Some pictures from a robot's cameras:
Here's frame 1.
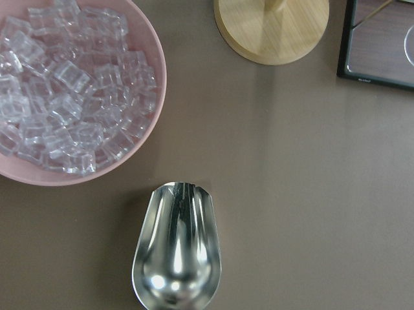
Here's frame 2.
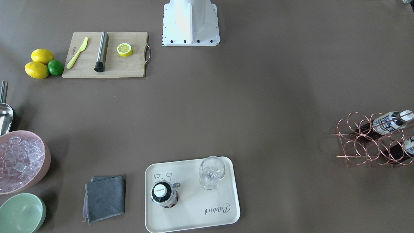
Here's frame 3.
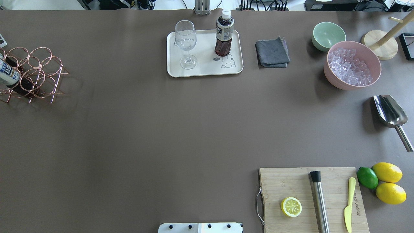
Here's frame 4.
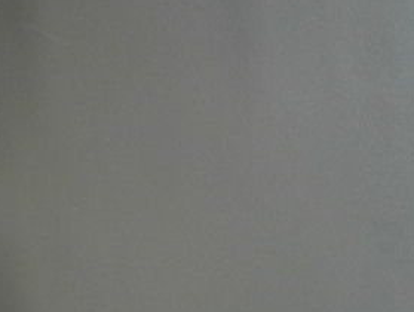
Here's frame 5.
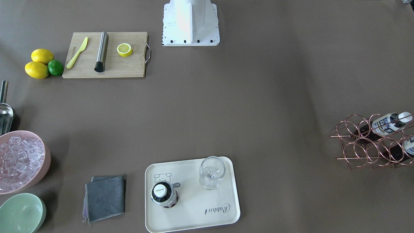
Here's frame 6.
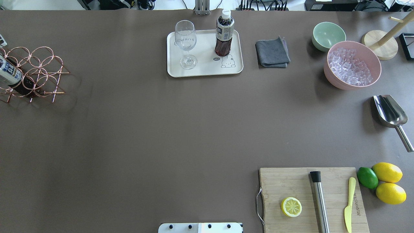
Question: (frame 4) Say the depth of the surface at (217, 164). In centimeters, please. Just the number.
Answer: 35.3

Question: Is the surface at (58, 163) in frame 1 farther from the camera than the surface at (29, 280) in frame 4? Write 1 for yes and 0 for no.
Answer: 0

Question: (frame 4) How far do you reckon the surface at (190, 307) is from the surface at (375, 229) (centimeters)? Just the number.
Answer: 10.4

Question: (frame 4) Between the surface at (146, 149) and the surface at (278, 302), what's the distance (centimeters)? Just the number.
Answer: 10.5

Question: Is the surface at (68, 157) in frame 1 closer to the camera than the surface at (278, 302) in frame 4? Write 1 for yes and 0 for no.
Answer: 1

